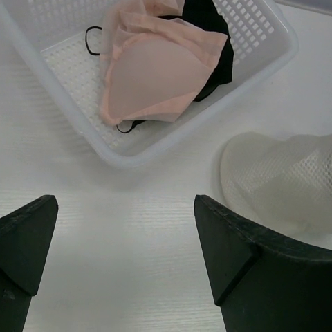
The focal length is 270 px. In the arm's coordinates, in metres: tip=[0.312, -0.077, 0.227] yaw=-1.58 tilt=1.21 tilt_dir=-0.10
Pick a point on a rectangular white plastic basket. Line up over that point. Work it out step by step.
Rectangular white plastic basket: at (268, 59)
Going straight down, the gripper lands at: (90, 231)
Error right in the image ≈ 0.242 m
Error up in the image ≈ 0.245 m
Image right, in the arm's axes = (cos(yaw), sin(yaw)) = (cos(-1.58), sin(-1.58)) = (-0.009, -1.000)
Image up, in the arm's axes = (-sin(yaw), cos(yaw)) = (1.000, -0.009)
Move = error right · image right + error up · image up = 0.242 · (-0.009, -1.000) + 0.245 · (1.000, -0.009) = (0.243, -0.244) m
New position = tip + move = (0.312, -0.077) + (0.243, -0.244) = (0.555, -0.321) m
Distance to move = √(0.243² + (-0.244)²) = 0.344 m
Lined up to begin with (within 0.02 m)? 0.344 ≥ 0.02, so no
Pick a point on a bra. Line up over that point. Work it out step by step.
Bra: at (161, 69)
Going straight down, the gripper lands at: (90, 231)
Error right in the image ≈ 0.077 m
Error up in the image ≈ 0.205 m
Image right, in the arm's axes = (cos(yaw), sin(yaw)) = (cos(-1.58), sin(-1.58)) = (-0.009, -1.000)
Image up, in the arm's axes = (-sin(yaw), cos(yaw)) = (1.000, -0.009)
Move = error right · image right + error up · image up = 0.077 · (-0.009, -1.000) + 0.205 · (1.000, -0.009) = (0.204, -0.079) m
New position = tip + move = (0.312, -0.077) + (0.204, -0.079) = (0.516, -0.156) m
Distance to move = √(0.204² + (-0.079)²) = 0.219 m
Lined up to begin with (within 0.02 m)? 0.219 ≥ 0.02, so no
